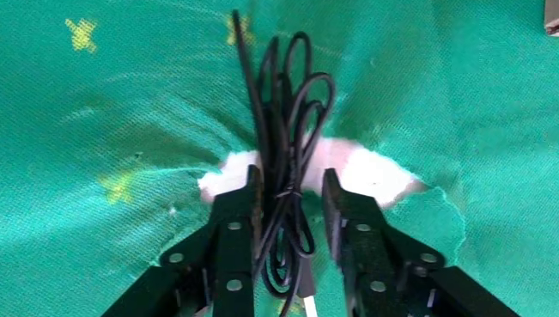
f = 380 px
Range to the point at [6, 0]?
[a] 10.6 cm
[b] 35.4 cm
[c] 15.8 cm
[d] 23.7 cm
[c] 15.8 cm
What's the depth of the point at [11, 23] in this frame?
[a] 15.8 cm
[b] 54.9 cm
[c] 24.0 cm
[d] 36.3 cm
[a] 15.8 cm
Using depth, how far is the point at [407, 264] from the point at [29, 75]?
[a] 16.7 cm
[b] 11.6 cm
[a] 16.7 cm
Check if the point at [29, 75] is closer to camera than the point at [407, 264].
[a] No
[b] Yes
[a] No
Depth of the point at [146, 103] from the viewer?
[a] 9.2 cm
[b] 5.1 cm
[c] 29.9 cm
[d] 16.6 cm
[d] 16.6 cm
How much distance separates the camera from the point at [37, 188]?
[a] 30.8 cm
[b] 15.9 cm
[b] 15.9 cm
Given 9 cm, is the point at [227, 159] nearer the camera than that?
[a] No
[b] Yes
[a] No
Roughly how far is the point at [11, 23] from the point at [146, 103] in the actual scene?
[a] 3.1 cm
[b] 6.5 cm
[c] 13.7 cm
[b] 6.5 cm
